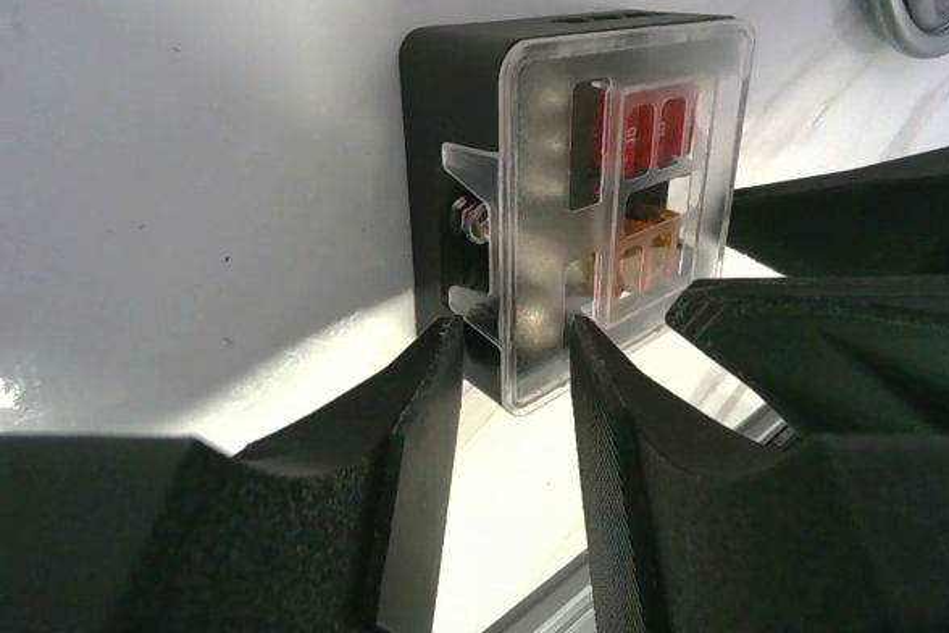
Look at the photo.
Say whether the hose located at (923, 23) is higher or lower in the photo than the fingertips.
higher
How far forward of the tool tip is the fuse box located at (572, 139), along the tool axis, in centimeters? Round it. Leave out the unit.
2
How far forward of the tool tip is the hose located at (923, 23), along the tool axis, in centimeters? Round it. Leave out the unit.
21
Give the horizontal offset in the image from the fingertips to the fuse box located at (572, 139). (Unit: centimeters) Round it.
2 to the right
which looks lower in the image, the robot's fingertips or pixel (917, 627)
pixel (917, 627)
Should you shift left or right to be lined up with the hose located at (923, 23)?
right
